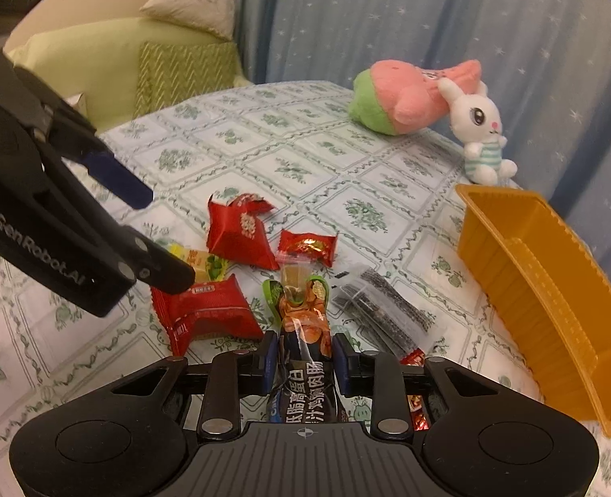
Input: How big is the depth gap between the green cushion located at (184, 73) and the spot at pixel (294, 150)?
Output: about 0.581m
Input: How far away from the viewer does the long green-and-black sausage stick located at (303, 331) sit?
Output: about 0.133m
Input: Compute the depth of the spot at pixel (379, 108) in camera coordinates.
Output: about 0.421m
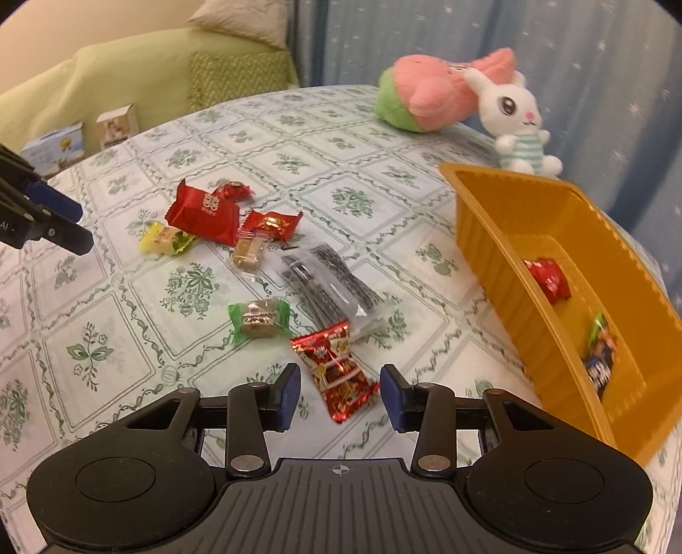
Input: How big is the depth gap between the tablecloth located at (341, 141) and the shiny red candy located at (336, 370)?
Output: about 0.220m
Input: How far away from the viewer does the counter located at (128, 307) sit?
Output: about 0.191m
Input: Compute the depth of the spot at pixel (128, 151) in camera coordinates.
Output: about 0.330m
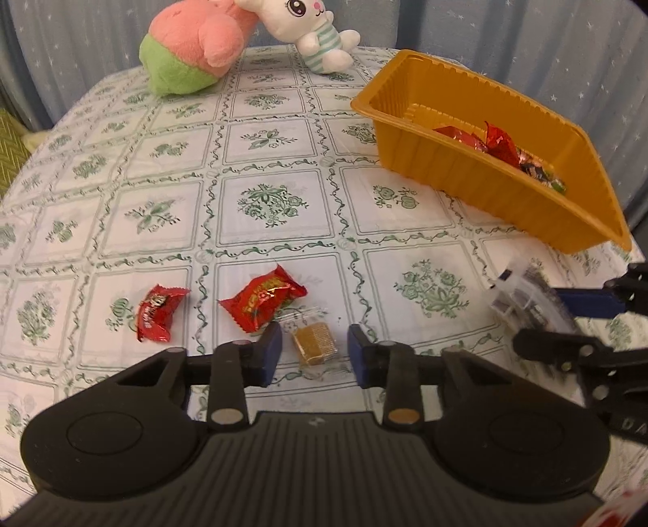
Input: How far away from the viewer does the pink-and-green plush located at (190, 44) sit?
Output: about 0.262m
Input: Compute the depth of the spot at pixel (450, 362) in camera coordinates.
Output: about 0.082m
